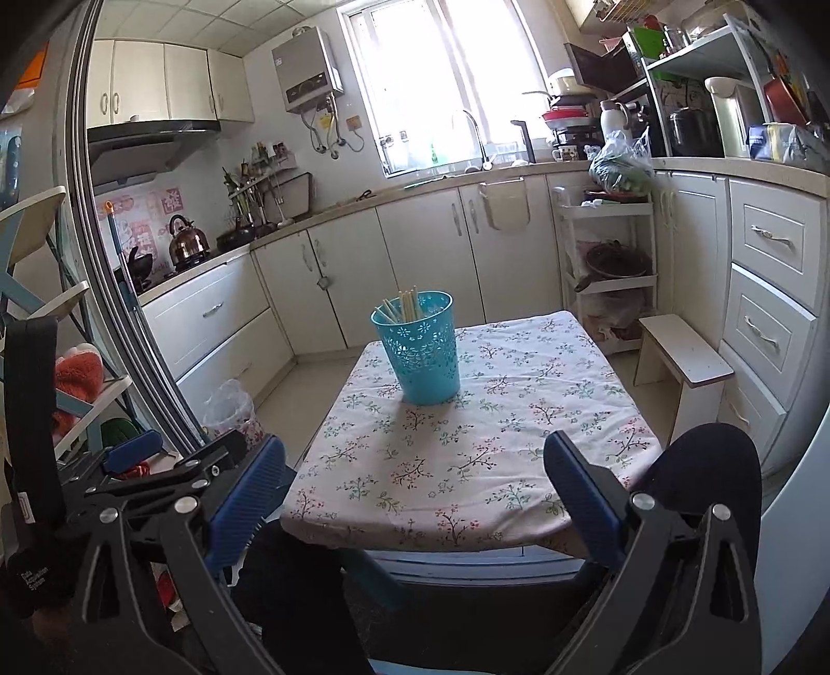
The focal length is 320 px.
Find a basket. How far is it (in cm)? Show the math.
Location: (420, 353)
Edge pixels: (391, 363), (455, 337)
Span in pixels = √((455 - 391)² + (363 - 337)²) = 69 px
True span ≈ 10.9 cm
Depth = focal length · true span / span in pixels = 320 · 10.9 / 69 = 50.6 cm
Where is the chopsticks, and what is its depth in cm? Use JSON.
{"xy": [405, 307], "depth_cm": 55.7}
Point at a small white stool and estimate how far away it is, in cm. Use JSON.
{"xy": [685, 359], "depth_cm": 64.4}
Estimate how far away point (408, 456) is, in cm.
43.7
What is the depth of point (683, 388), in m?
0.605
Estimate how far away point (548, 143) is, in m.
1.438
